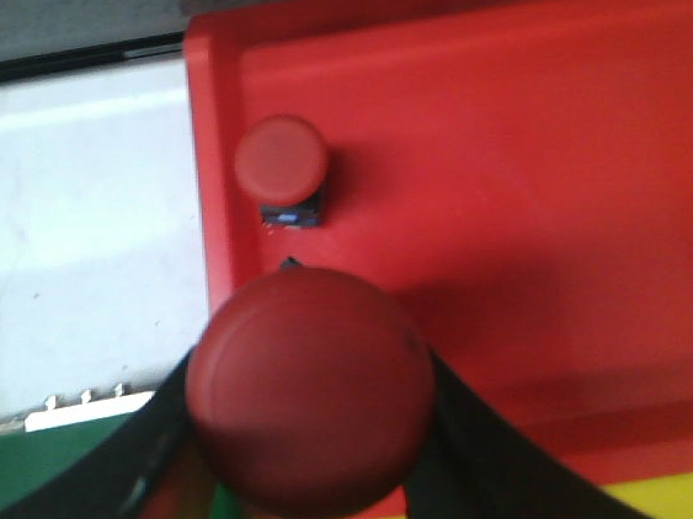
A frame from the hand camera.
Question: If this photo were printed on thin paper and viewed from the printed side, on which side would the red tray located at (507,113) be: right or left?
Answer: Right.

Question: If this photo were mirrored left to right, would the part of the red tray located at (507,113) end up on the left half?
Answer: Yes.

